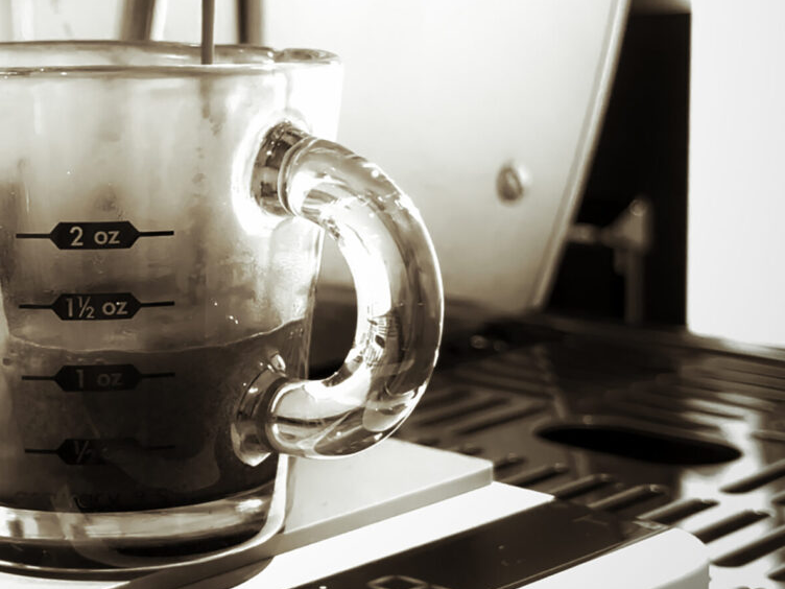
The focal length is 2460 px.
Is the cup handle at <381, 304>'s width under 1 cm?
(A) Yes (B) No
B
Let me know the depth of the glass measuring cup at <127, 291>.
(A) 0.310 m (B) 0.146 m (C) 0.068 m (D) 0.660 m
A
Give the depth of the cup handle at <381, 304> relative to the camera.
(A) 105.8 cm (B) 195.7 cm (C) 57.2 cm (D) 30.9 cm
D
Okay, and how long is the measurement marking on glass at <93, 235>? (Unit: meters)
0.020 m
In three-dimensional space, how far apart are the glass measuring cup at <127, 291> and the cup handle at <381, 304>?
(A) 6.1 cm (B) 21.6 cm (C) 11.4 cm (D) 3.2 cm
D
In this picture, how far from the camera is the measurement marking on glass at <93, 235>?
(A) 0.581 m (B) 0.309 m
B
